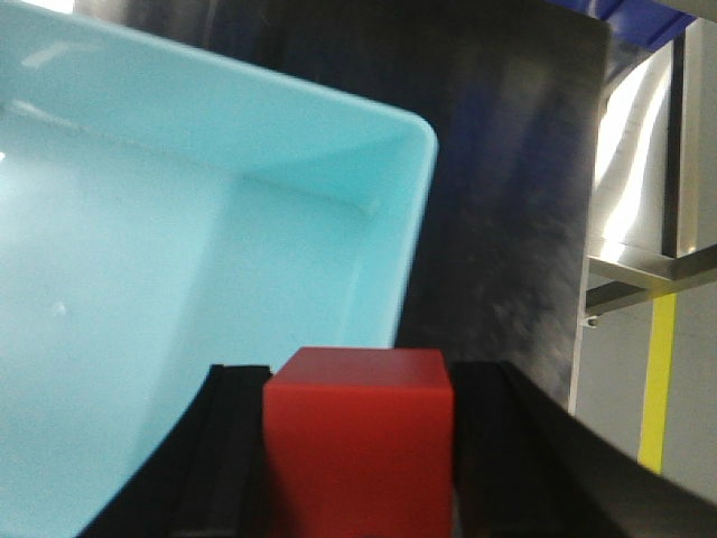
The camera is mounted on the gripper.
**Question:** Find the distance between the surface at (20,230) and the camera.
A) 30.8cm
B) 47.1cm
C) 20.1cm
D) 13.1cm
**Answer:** A

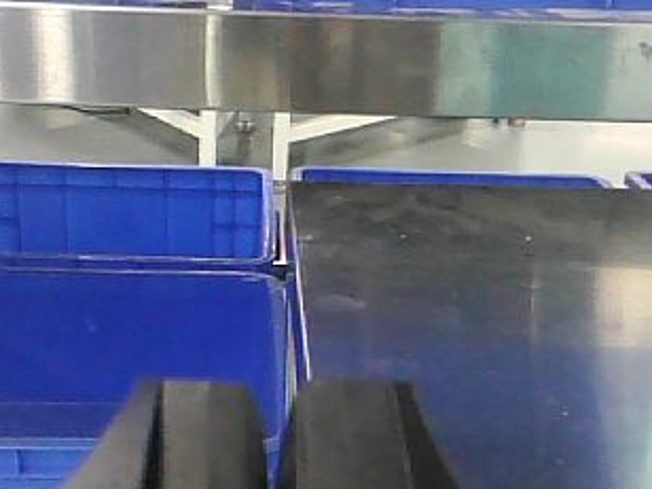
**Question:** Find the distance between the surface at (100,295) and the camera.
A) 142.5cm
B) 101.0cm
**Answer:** B

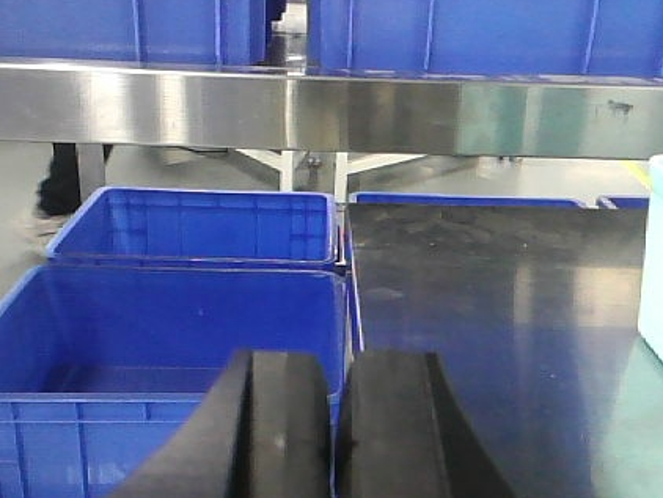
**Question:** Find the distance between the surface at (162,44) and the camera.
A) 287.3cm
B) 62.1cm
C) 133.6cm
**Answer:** B

